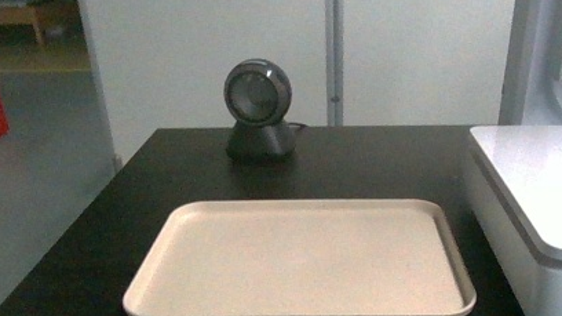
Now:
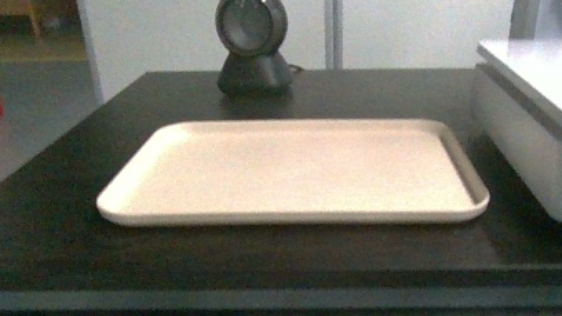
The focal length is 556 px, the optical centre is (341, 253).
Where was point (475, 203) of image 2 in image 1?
[464, 304]
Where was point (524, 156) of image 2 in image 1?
[507, 257]
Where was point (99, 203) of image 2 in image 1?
[125, 302]
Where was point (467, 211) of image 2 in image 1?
[456, 313]
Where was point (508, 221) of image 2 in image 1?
[492, 314]
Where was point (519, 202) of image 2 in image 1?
[502, 291]
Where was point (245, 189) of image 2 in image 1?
[255, 279]
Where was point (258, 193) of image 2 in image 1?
[267, 285]
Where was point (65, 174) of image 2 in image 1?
[89, 259]
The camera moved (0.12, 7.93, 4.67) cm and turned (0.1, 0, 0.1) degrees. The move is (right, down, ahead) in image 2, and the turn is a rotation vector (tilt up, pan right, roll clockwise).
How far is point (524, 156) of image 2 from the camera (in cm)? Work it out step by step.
Match in image 1: (507, 257)
Lens distortion: small
With the camera's turn undone = (507, 257) rotated by (-0.1, 0, -0.1) degrees = (507, 258)
Parallax in y = 258 - 156 = 102 px
Pixels from centre = 258 - 253 = 5 px
Depth = (focal length · move down - pixels from centre · move ahead) / parallax = (556 · 7.93 - 5 · 4.67) / 102 = (4409.08 - 23.35) / 102 = 4385.73 / 102 = 43.0 cm
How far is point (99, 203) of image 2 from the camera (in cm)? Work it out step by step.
Match in image 1: (125, 302)
Lens distortion: small
With the camera's turn undone = (125, 302) rotated by (-0.1, 0, -0.1) degrees = (125, 303)
Parallax in y = 303 - 203 = 100 px
Pixels from centre = 303 - 253 = 50 px
Depth = (focal length · move down - pixels from centre · move ahead) / parallax = (556 · 7.93 - 50 · 4.67) / 100 = (4409.08 - 233.5) / 100 = 4175.58 / 100 = 41.8 cm
